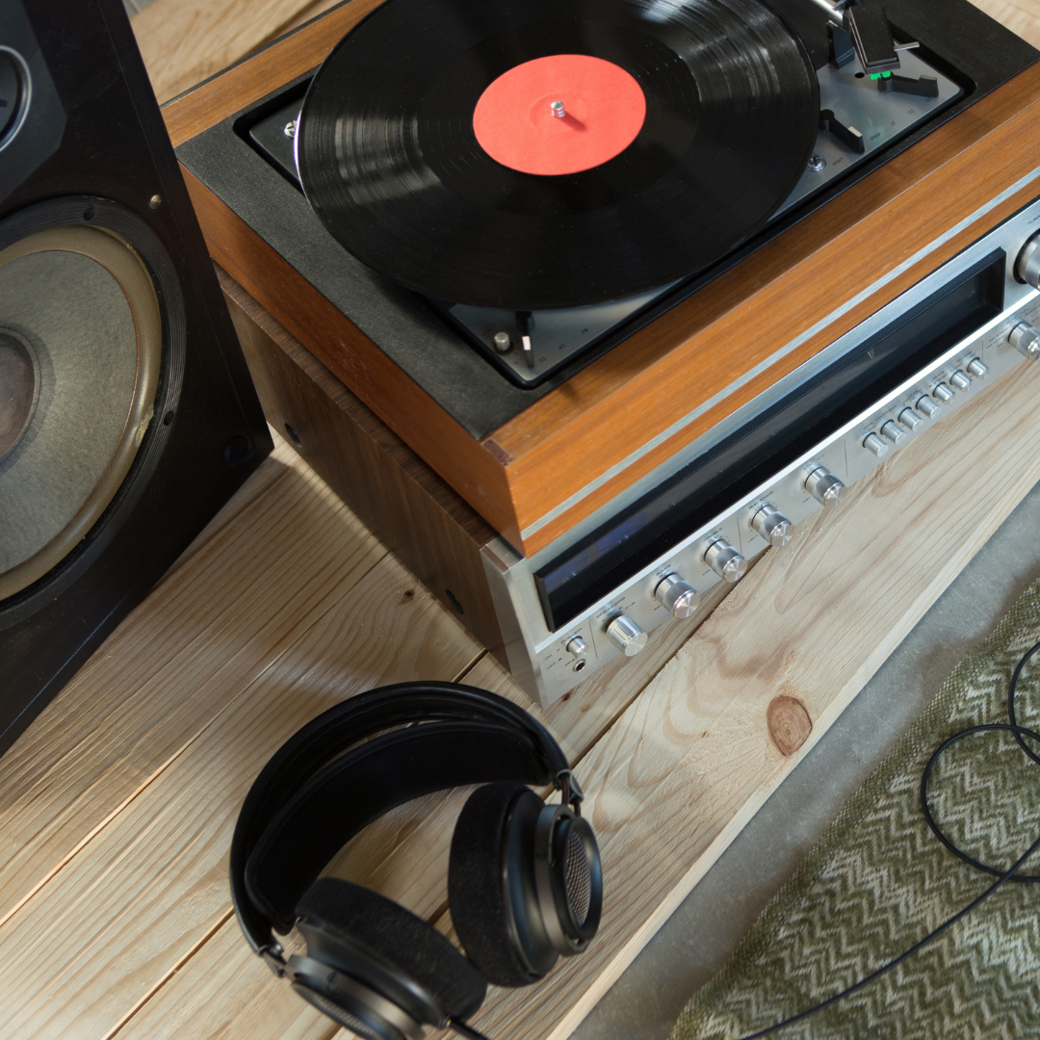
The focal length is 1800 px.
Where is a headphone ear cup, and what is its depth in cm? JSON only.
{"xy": [498, 885], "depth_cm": 89.7}
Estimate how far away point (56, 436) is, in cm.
100.3
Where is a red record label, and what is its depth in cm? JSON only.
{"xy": [553, 133], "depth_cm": 98.5}
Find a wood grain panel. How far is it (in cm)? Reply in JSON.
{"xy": [368, 467], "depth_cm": 109.0}
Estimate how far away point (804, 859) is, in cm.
116.9
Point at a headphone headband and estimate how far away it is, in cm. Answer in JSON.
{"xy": [371, 785], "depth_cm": 105.8}
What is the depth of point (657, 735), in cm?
111.1
